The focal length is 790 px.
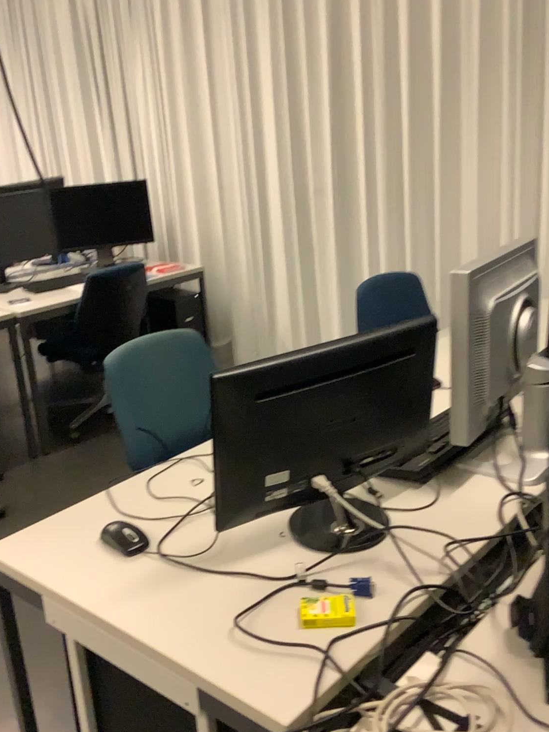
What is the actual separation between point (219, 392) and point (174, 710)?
0.55m

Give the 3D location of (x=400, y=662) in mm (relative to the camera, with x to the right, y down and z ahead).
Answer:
(196, 463, 1236)

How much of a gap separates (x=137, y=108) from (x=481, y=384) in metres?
3.77

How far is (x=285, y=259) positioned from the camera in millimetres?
4347

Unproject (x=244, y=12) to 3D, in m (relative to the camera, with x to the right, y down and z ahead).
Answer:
(-0.15, -1.85, 4.06)

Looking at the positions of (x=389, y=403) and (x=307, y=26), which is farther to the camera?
(x=307, y=26)

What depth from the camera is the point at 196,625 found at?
127cm

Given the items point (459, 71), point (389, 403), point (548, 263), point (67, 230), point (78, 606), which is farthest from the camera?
point (67, 230)

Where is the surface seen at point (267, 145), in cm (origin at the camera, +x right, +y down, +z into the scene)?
(-4, -119, 420)

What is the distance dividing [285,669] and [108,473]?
8.12 ft

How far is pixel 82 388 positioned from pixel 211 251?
1.11 meters

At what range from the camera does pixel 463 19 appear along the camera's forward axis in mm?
3278

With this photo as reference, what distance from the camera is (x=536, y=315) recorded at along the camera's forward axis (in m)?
1.72

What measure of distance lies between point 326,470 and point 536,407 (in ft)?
1.83

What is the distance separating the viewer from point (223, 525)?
4.65ft

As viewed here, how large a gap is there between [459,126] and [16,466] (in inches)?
102

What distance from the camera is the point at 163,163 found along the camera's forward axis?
477cm

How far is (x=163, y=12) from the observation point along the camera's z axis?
4.48m

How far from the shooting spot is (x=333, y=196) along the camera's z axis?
3993 mm

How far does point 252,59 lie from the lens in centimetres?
411

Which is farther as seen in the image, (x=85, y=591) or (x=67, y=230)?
(x=67, y=230)

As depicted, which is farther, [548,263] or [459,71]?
[459,71]

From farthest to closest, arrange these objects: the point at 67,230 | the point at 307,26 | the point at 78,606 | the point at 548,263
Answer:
the point at 67,230
the point at 307,26
the point at 548,263
the point at 78,606
